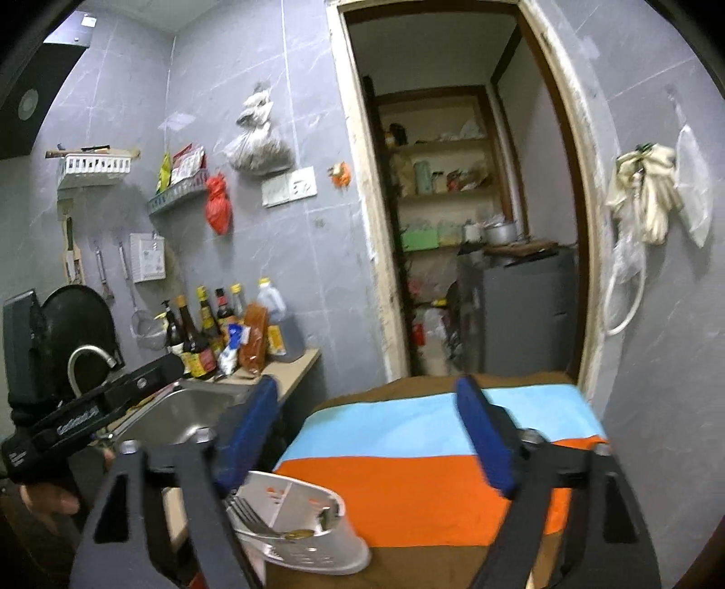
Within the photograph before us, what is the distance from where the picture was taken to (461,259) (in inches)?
55.53

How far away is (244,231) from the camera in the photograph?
0.806 metres

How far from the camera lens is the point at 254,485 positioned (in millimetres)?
249

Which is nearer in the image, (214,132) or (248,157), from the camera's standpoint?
(248,157)

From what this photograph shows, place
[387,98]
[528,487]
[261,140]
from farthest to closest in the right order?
[387,98] → [261,140] → [528,487]

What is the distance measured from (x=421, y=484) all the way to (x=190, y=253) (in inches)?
39.49

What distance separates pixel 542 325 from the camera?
3.534 feet

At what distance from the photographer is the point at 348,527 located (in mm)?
195

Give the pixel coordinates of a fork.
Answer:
(254,517)

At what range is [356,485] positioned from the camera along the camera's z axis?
33.7 centimetres

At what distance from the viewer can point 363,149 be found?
68.6cm

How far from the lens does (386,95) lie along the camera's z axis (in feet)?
5.258

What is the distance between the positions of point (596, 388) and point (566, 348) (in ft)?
1.317

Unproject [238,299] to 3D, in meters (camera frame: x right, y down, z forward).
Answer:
(-0.416, -0.022, 0.850)

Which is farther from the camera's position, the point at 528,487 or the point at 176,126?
the point at 176,126

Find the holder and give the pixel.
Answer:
(299,526)

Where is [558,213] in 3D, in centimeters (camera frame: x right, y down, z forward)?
(97.1, -46.4, 110.2)

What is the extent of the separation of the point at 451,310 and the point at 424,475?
152.6 cm

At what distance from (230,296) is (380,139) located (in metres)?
1.235
